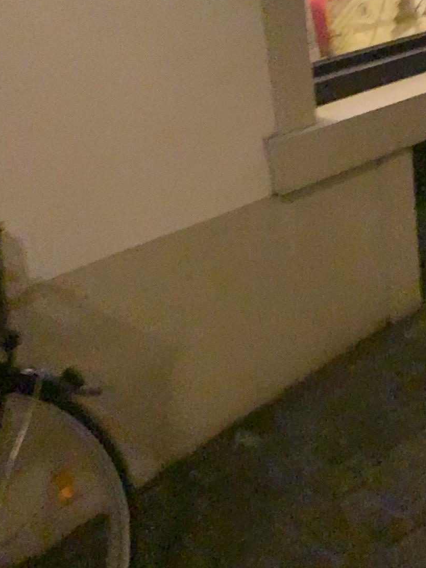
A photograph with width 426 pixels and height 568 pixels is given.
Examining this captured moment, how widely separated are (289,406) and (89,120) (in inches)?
39.6

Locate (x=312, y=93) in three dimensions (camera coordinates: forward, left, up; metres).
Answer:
(2.56, -0.31, 0.59)

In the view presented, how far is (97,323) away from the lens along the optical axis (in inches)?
76.1

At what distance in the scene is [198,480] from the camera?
2.11m

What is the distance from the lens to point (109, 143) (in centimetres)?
186

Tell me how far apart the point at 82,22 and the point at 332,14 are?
1558mm

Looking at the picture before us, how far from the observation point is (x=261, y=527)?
1.92 m

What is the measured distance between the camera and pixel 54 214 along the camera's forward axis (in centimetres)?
181

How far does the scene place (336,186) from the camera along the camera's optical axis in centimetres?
238

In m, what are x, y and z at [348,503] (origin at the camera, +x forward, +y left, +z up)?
(1.94, -0.31, -0.51)

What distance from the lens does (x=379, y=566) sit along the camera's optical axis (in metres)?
1.76

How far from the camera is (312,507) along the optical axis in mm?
1953

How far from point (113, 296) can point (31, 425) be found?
1.14ft

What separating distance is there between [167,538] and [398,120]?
1.37 m

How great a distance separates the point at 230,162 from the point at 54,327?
624 millimetres

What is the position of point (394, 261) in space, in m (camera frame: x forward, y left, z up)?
(2.62, -0.57, 0.07)

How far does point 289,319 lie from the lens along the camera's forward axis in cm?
236
